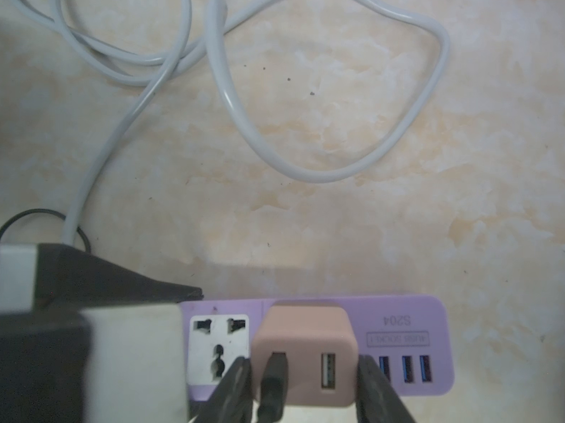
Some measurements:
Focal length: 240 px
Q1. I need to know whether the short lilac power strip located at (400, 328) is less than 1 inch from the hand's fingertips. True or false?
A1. False

